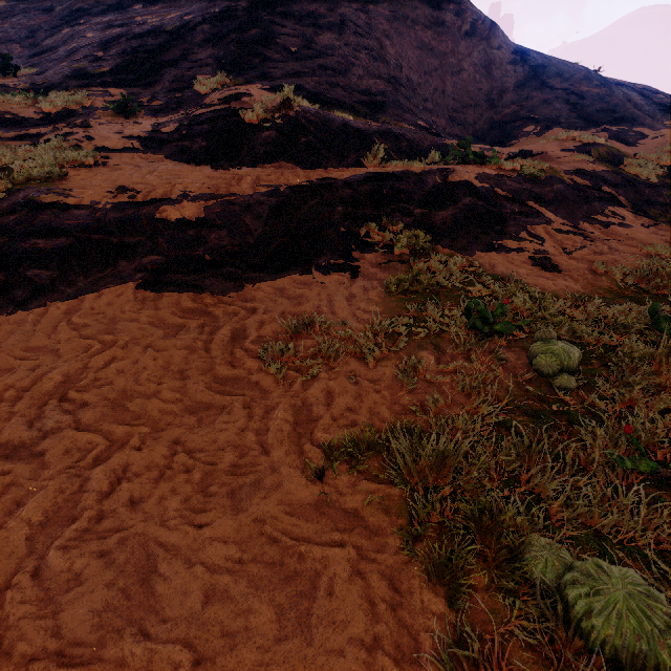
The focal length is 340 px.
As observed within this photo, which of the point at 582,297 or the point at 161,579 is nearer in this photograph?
the point at 161,579

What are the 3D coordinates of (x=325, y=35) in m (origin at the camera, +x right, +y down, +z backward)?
(-0.34, -10.24, -11.44)

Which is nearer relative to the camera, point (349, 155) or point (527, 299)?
point (527, 299)

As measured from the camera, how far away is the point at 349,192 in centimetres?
544

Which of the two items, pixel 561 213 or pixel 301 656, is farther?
pixel 561 213

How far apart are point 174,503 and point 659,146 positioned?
18.8 metres

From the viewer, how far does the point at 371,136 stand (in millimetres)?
8219

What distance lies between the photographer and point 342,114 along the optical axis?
8.20m

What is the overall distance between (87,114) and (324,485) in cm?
1052

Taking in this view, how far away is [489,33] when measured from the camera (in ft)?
51.4

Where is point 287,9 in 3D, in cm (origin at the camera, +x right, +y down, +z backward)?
(-167, -1142, -1177)

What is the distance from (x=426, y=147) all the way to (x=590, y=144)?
5411 millimetres

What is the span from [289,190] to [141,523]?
16.1 feet

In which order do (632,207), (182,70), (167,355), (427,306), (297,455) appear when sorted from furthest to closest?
(182,70), (632,207), (427,306), (167,355), (297,455)

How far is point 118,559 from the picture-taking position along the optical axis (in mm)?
1514

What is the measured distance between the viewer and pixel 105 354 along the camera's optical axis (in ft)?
9.87

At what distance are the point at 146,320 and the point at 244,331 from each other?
1.07 m

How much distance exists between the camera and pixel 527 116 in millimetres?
14172

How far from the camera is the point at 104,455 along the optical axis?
2.08 metres

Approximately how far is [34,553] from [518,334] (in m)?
3.83

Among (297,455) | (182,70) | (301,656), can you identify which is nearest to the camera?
(301,656)

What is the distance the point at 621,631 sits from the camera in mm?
1047

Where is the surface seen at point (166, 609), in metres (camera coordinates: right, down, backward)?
(-0.67, 1.09, -1.33)
